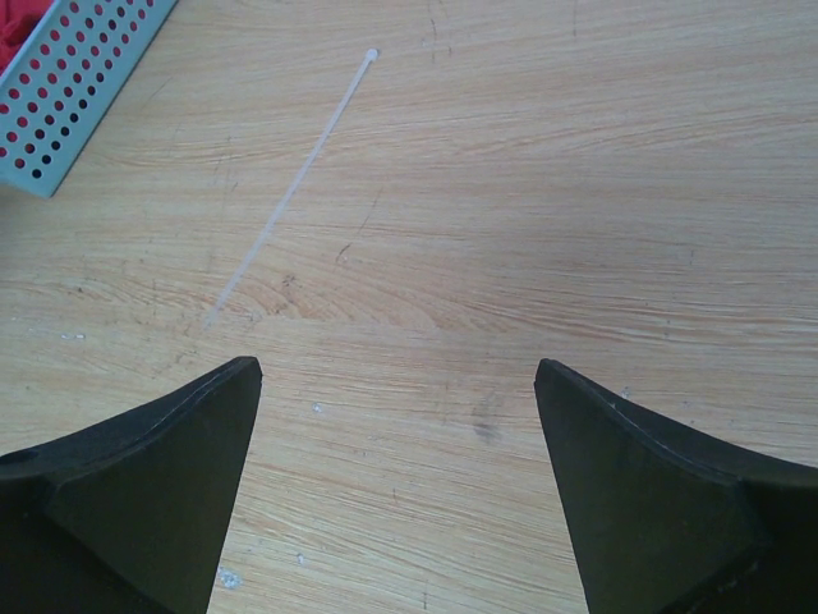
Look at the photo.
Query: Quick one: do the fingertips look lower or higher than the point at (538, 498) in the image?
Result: Higher.
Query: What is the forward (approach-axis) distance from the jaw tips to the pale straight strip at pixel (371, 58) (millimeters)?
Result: 315 mm.
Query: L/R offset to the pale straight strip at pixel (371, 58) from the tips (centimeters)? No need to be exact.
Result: Left by 3 cm.
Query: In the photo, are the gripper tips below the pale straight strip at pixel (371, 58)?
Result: Yes.
